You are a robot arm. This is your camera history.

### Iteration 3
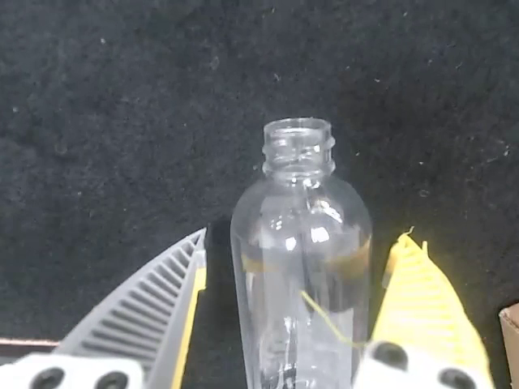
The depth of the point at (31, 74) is 11 cm.
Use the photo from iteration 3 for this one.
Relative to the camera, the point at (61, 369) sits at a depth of 7 cm.

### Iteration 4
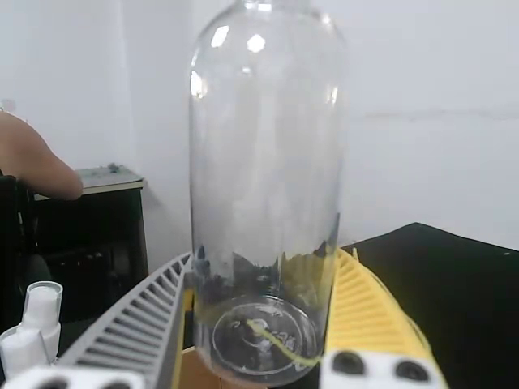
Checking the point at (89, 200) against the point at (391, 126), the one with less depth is the point at (391, 126).
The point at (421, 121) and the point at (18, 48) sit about 147 cm from each other.
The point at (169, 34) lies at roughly 128 cm from the camera.
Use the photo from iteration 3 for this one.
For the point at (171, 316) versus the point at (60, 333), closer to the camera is the point at (171, 316).
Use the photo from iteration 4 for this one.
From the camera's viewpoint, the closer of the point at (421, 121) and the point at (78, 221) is the point at (421, 121).
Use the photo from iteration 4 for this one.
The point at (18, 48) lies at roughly 142 cm from the camera.
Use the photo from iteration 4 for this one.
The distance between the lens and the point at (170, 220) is 151 cm.
